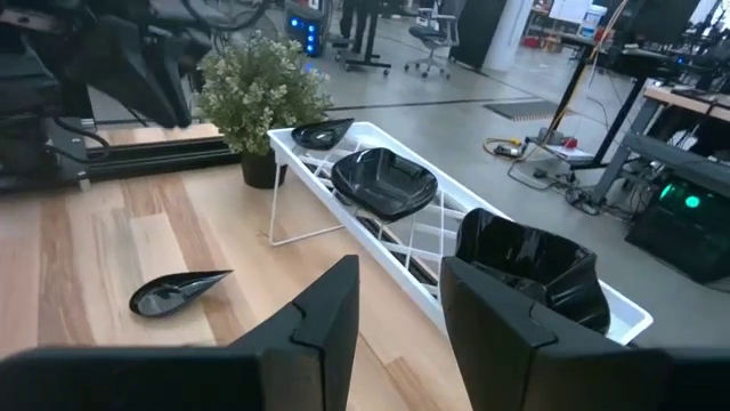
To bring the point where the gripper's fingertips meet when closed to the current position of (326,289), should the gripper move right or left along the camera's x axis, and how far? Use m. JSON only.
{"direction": "left", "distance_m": 0.019}

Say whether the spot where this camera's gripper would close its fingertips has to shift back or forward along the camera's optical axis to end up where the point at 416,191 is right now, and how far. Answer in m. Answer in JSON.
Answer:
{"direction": "forward", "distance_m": 0.201}

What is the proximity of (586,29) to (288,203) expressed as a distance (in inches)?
118.67

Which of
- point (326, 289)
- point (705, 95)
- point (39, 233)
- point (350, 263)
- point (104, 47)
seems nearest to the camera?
point (326, 289)

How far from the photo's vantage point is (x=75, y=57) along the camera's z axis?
263mm

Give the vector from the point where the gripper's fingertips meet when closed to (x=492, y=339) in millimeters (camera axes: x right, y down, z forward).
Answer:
(14, 8, -37)

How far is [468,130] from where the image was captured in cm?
351.1

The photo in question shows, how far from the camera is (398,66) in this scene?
5.035 meters

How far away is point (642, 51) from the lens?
2507 mm

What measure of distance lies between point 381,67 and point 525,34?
2378 mm

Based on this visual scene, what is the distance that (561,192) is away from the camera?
2.747 meters

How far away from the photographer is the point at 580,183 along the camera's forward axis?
2884mm

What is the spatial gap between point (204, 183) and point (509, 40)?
227.47 inches

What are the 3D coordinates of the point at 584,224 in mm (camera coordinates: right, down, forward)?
(1442, 116, 2404)

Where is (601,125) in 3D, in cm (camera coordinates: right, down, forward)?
(227.6, -78.3, 351.4)

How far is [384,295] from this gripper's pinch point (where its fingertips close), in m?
0.340

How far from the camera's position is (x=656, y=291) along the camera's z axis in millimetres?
1931

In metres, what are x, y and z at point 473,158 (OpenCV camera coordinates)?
(0.886, -0.394, 2.997)

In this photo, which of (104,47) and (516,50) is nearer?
(104,47)

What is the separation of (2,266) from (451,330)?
1.582 ft

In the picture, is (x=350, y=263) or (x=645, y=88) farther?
(x=645, y=88)

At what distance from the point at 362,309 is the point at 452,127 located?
3.335 meters

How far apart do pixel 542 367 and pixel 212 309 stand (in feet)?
1.244

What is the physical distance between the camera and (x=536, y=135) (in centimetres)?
373.0

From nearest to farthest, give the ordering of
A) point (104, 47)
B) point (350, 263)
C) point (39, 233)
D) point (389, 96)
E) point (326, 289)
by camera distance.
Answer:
point (326, 289), point (350, 263), point (104, 47), point (39, 233), point (389, 96)

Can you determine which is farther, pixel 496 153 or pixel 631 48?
pixel 496 153

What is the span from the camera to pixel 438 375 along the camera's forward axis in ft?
1.193
